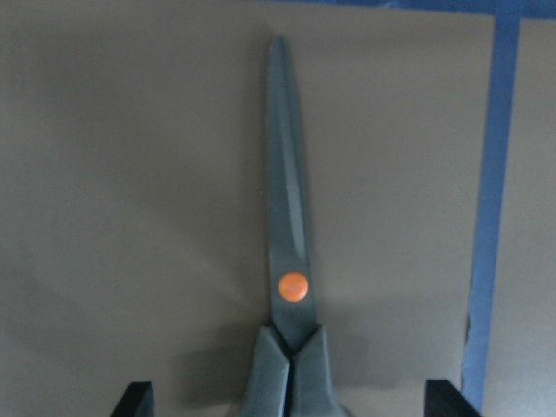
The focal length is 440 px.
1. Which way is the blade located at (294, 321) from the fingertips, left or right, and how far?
right by 0.1in
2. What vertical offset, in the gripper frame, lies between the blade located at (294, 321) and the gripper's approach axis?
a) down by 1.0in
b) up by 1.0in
b
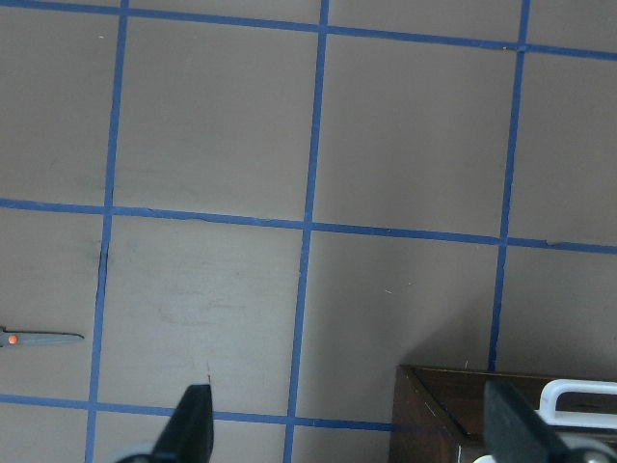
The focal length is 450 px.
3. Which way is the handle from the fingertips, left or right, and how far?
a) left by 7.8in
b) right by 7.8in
b
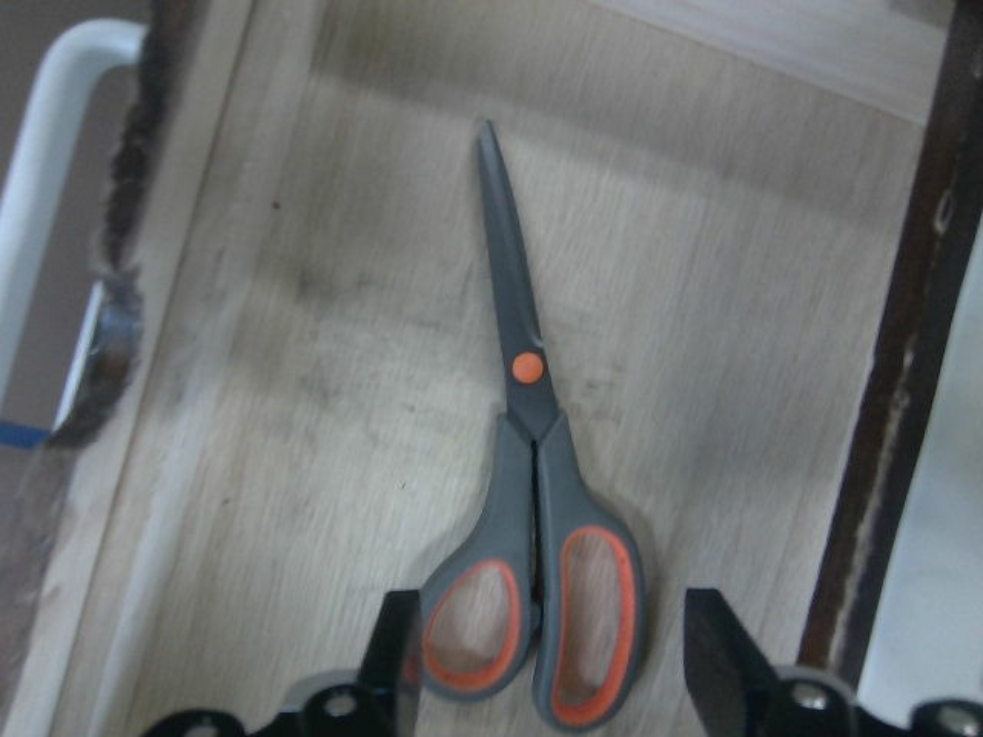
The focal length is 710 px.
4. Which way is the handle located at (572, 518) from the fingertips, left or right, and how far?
right by 0.5in
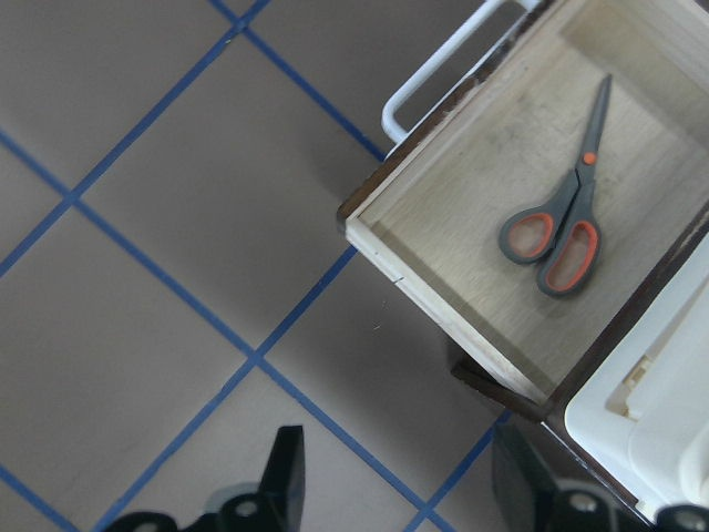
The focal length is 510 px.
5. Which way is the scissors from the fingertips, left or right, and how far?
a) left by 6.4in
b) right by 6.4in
b
